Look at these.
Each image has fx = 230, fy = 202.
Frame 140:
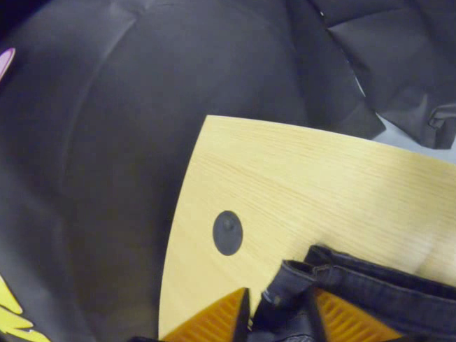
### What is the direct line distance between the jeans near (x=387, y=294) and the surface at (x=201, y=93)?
0.377 m

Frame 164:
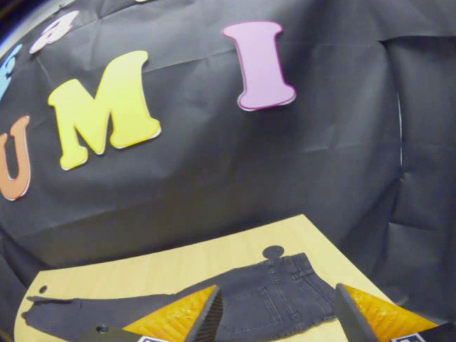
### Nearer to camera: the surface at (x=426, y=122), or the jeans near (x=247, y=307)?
the jeans near (x=247, y=307)

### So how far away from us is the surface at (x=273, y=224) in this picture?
0.656 m

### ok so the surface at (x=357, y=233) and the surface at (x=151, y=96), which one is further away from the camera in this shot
the surface at (x=357, y=233)

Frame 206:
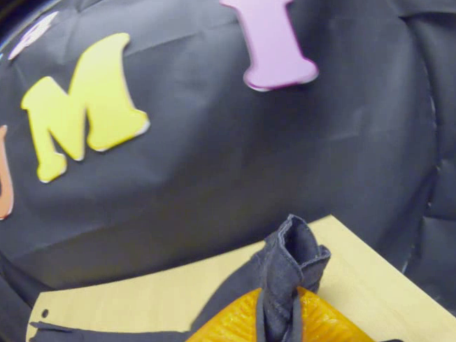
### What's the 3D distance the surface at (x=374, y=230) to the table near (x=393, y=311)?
0.379 m

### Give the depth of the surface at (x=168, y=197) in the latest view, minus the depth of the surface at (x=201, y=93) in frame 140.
0.119 m

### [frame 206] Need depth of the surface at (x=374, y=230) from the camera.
0.520 m

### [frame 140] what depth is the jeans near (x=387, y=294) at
0.095 m

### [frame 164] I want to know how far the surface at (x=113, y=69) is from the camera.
0.535 m

